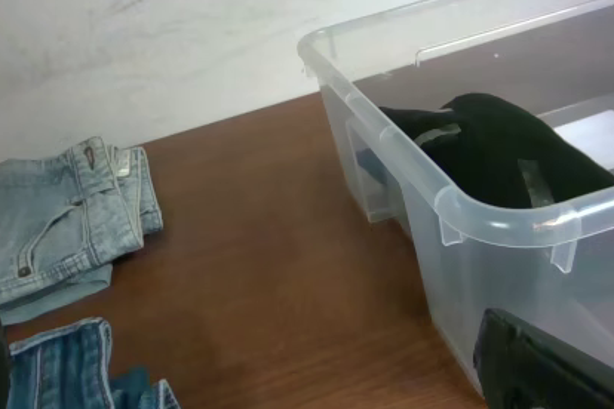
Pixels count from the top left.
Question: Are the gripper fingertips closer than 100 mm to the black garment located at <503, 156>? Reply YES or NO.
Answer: NO.

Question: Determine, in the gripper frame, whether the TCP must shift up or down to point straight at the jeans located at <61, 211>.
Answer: Down.

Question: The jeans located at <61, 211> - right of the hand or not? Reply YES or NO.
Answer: NO.

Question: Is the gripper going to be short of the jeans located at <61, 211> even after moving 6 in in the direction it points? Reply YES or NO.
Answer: YES.

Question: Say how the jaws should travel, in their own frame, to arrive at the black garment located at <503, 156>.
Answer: Right: 165 mm, down: 56 mm, forward: 207 mm.

